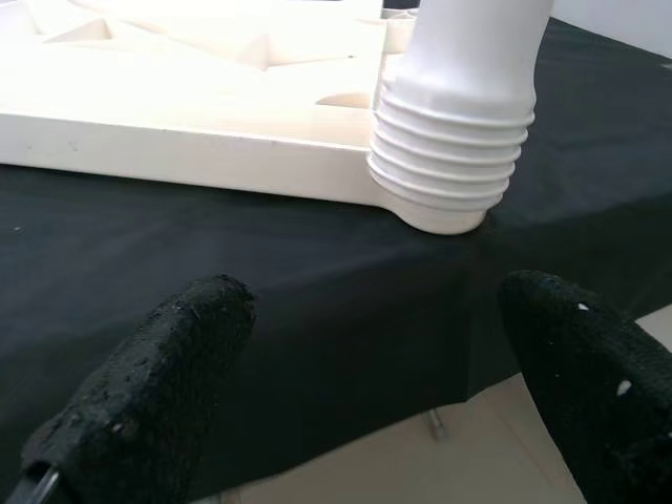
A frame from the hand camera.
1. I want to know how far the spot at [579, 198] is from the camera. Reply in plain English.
I'd say 0.310 m.
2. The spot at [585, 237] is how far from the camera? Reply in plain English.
0.298 m, roughly.
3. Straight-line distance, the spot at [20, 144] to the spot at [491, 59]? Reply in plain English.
Approximately 0.291 m.
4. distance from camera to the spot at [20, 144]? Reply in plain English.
Roughly 0.276 m.
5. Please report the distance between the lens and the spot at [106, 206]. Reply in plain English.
It's about 0.262 m away.
